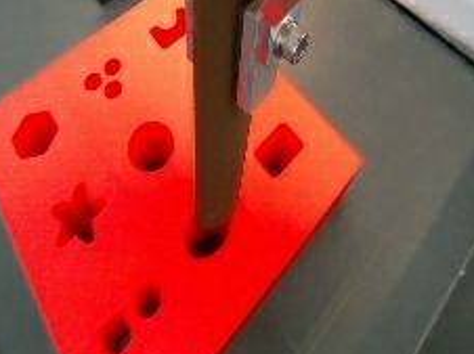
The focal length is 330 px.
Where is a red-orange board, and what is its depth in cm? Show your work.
Pixel: (89, 164)
Endpoints: (27, 83), (252, 308)
Size in pixels = √((252 − 27)² + (308 − 83)²) = 318 px
True size ≈ 23.2 cm
Distance from the camera = focal length × true size / size in pixels = 330 × 23.2 / 318 = 24.1 cm
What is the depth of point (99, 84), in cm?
29.4
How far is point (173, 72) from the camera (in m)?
0.292
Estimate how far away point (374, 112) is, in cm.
33.5
